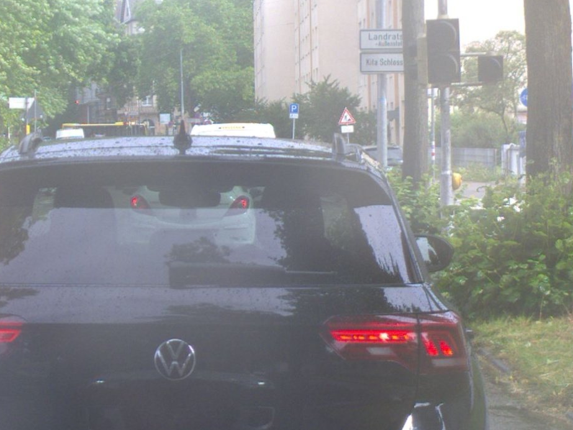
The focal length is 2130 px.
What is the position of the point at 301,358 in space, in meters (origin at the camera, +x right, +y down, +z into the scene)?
(0.04, 0.37, 5.47)

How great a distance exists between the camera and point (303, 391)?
18.3ft

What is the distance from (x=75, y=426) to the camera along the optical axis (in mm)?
5485

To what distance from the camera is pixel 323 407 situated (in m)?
5.46

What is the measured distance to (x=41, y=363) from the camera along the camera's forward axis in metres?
5.44

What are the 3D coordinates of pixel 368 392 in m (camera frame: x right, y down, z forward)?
(0.21, 0.46, 5.59)

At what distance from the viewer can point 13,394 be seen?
553cm

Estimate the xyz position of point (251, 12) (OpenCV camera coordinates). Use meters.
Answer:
(-0.58, -3.29, 34.81)

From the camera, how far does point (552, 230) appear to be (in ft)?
57.0

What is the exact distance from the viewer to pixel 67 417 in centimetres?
545

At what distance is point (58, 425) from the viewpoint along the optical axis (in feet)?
17.9

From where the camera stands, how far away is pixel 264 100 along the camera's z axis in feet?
115
